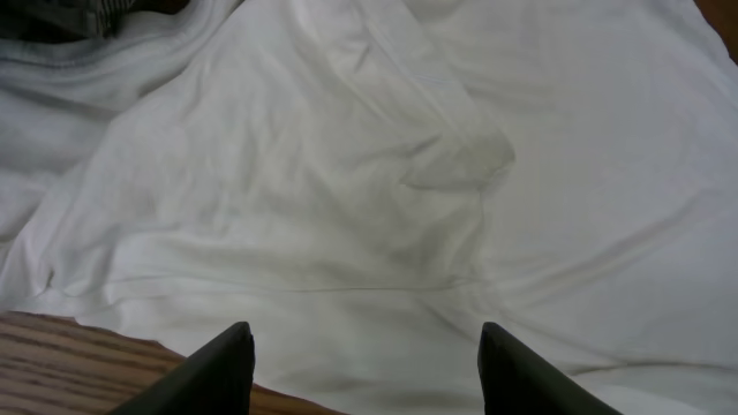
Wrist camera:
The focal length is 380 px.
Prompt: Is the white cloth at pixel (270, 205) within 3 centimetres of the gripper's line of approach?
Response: Nope.

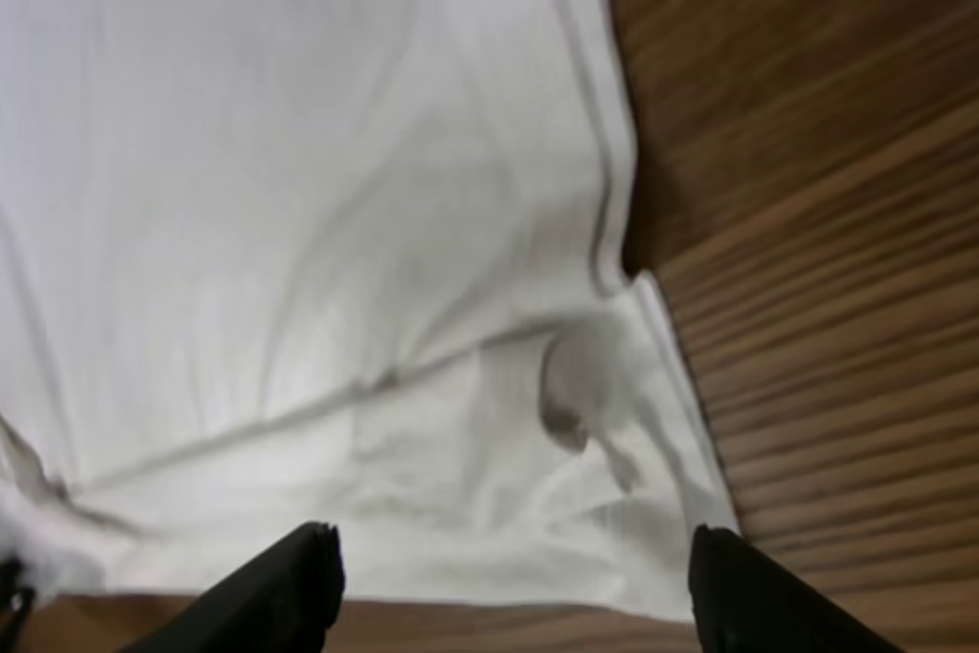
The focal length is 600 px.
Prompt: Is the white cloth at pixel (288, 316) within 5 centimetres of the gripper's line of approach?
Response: Nope.

